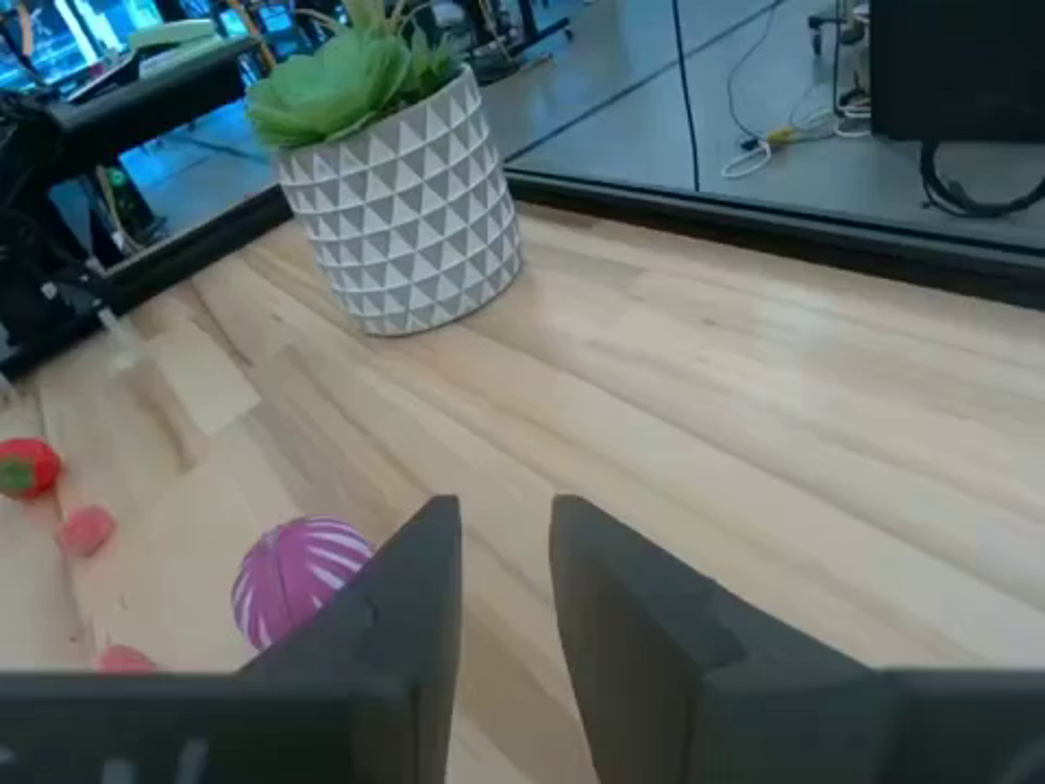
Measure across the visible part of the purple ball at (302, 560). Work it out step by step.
Actual span ≈ 5.3 cm
Endpoints: (237, 626), (343, 520)
Span in pixels = sqrt((343 - 237)^2 + (626 - 520)^2) = 150 px
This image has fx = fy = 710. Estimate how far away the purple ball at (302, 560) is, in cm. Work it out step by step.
Depth = focal length * actual span / span in pixels = 710 * 5.3 / 150 = 25.1 cm
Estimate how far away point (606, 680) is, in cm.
8.1
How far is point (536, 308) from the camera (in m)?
0.415
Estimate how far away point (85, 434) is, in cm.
49.1
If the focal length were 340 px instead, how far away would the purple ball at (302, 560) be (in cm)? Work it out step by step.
Depth = focal length * actual span / span in pixels = 340 * 5.3 / 150 = 12.0 cm
